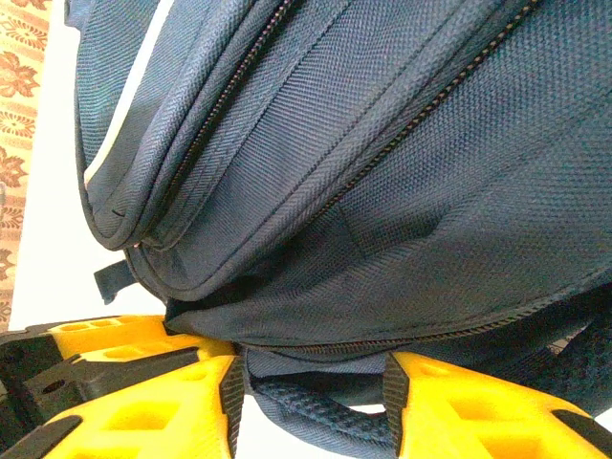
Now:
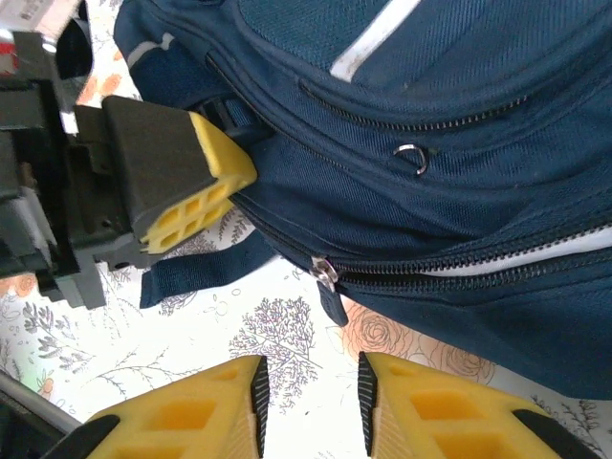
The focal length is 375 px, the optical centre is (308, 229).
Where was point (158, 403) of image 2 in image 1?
on the gripper
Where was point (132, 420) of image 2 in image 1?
on the gripper
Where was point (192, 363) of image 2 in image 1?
hidden
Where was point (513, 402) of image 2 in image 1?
on the gripper
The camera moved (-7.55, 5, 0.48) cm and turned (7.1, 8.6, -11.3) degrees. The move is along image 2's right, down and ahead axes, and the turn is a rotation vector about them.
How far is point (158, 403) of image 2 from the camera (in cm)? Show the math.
Same point in image 1: it moves with the camera, so can't triangulate
Estimated depth ≈ 6.7 cm
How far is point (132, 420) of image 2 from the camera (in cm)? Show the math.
Same point in image 1: it moves with the camera, so can't triangulate
Estimated depth ≈ 6.2 cm
